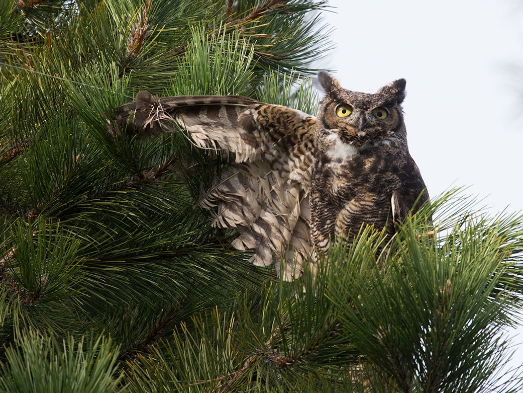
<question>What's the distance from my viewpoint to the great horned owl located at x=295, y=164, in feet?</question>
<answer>4.1 feet</answer>
